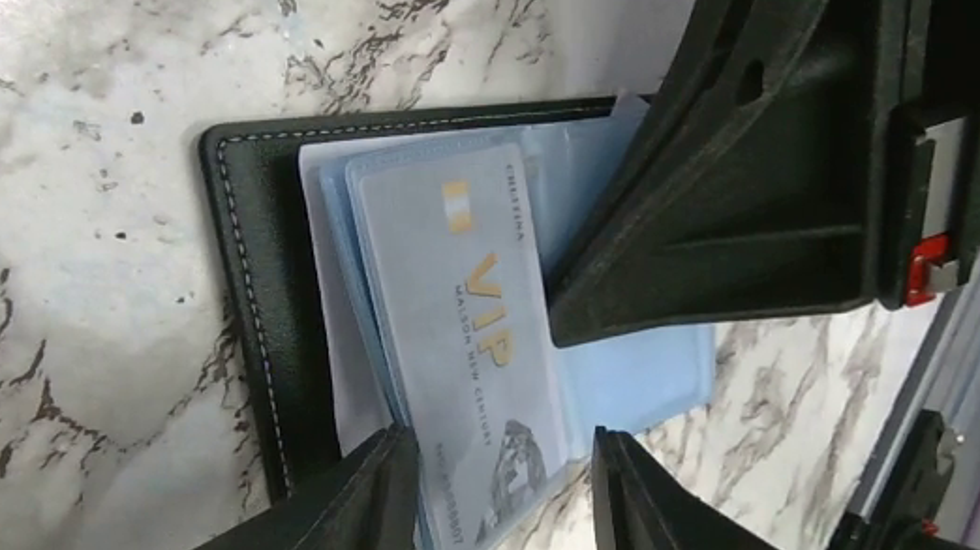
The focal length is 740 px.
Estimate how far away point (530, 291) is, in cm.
18.3
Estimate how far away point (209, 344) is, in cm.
14.5
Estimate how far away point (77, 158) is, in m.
0.125
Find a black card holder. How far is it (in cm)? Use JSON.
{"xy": [250, 156], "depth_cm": 13.9}
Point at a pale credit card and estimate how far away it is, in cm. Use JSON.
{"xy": [442, 211], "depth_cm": 15.8}
